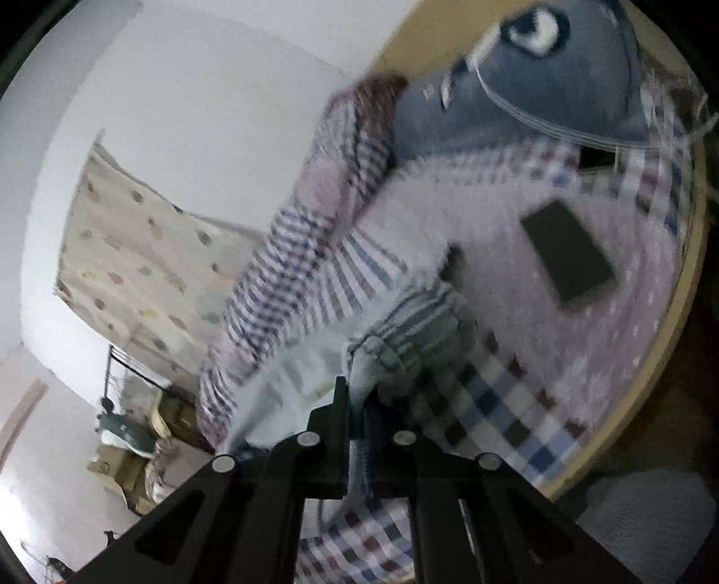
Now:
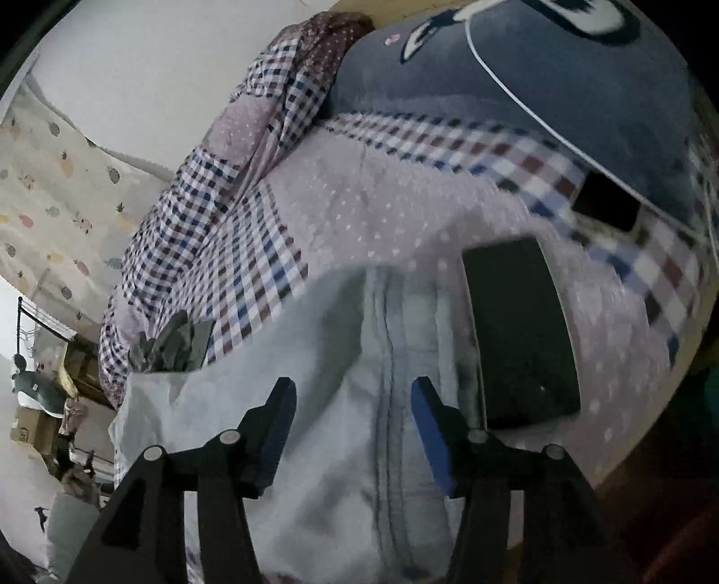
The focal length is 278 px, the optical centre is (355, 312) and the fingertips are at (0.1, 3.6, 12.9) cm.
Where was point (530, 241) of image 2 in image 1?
[556, 203]
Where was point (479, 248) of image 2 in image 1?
[528, 215]
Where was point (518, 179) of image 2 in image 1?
[542, 166]
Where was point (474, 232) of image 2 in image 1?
[523, 208]
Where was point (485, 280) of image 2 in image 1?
[536, 231]
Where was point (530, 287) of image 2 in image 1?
[563, 226]
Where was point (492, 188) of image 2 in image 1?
[528, 180]
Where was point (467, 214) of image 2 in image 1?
[516, 199]
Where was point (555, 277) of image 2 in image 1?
[577, 217]
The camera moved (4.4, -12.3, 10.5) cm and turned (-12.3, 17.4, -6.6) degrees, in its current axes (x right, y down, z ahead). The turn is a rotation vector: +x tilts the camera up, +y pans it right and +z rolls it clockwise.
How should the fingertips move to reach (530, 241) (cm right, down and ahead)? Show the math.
In image 1: (556, 203)
Lens distortion: too large to triangulate
Estimated depth ~ 20.5 cm
Right of the camera ~ 15.5 cm
Down from the camera ~ -6.3 cm
Offset = (right, down, depth) - fingertips = (15.5, -6.3, 20.5) - (0.1, 3.6, 12.9) = (15.4, -9.9, 7.6) cm
Between the fingers? no
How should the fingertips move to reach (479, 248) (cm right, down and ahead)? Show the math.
In image 1: (528, 215)
Lens distortion: too large to triangulate
Estimated depth ~ 23.2 cm
Right of the camera ~ 11.4 cm
Down from the camera ~ -5.9 cm
Offset = (right, down, depth) - fingertips = (11.4, -5.9, 23.2) - (0.1, 3.6, 12.9) = (11.3, -9.5, 10.3) cm
Between the fingers? no
